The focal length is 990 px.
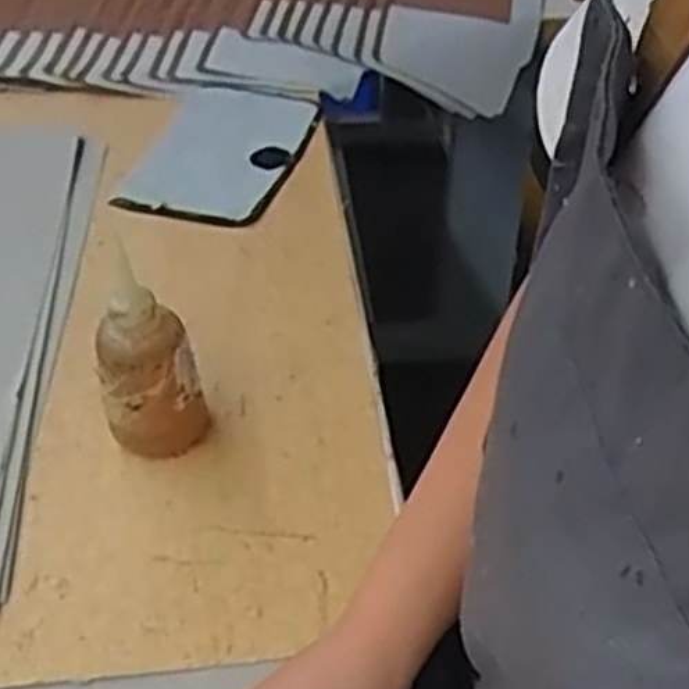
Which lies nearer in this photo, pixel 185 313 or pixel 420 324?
pixel 185 313

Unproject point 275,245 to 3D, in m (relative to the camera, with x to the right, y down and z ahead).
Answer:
(-0.056, -0.081, 0.824)

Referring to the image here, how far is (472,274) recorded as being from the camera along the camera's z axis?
4.956ft

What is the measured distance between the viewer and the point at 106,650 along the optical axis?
55.2 cm

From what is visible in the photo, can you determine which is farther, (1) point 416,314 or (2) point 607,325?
(1) point 416,314

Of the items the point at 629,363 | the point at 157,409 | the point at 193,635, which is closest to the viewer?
the point at 629,363

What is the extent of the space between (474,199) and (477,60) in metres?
0.411

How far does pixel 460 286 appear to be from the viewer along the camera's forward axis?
1.503 m

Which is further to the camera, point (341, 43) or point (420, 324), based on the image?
point (420, 324)

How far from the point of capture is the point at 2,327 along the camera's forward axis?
2.779 feet

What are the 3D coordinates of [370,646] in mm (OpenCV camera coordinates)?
(11, 125, 403)

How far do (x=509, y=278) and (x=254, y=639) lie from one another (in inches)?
41.95

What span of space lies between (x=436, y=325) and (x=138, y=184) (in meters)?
0.705

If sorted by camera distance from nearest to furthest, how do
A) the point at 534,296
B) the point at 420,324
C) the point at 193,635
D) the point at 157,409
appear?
1. the point at 534,296
2. the point at 193,635
3. the point at 157,409
4. the point at 420,324

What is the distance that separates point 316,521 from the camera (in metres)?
0.624

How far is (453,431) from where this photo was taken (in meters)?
0.439

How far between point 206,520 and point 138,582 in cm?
6.2

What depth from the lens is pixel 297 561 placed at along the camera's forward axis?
1.967 ft

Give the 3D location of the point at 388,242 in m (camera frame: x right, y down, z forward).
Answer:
(0.068, -0.156, 1.541)

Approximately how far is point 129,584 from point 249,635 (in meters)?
0.081

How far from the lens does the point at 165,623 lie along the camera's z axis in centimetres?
56.7

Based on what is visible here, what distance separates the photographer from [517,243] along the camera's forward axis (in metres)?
1.540

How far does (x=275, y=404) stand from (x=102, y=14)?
568 millimetres
